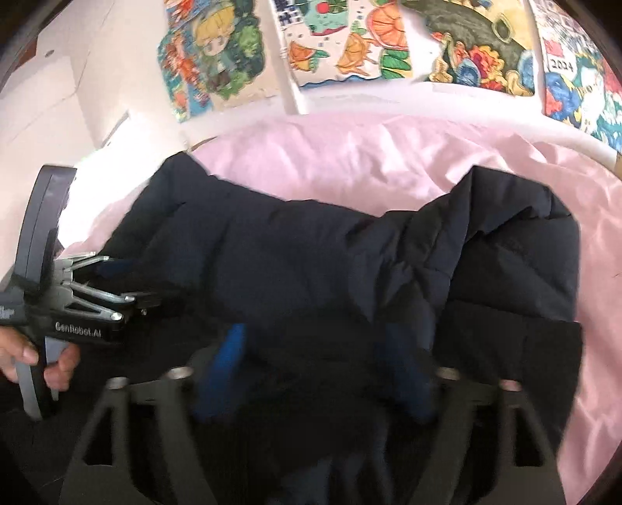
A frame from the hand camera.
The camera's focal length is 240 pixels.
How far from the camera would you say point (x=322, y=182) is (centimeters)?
roughly 29.5 cm
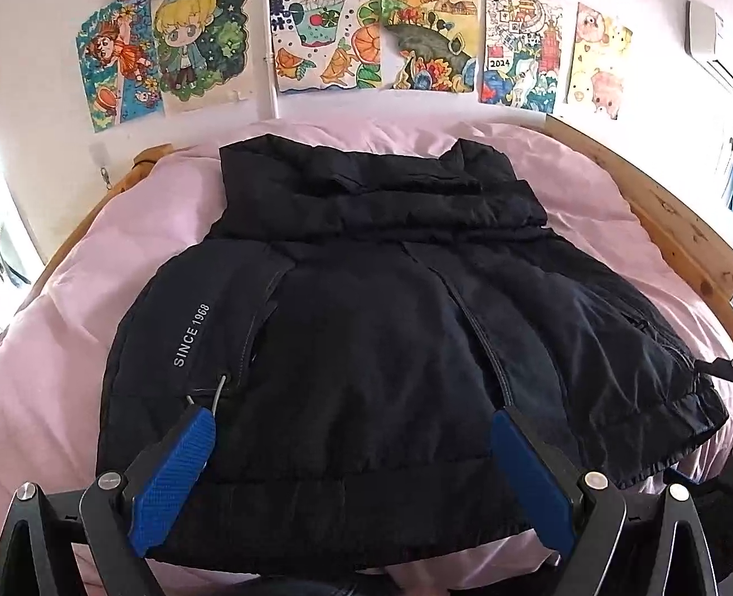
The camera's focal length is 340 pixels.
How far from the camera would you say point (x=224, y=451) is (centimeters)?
roughly 18.3 cm
